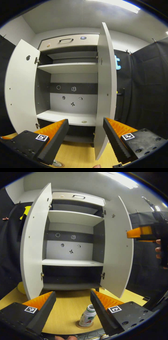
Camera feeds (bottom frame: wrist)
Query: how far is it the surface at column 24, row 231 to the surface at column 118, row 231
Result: About 19.7 inches
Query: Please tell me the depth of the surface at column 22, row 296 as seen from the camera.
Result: About 14.8 inches
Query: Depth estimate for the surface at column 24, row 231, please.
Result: About 7.2 inches
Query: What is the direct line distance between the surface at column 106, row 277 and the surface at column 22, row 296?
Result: About 28.5 inches
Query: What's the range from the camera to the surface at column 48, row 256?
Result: About 27.8 inches
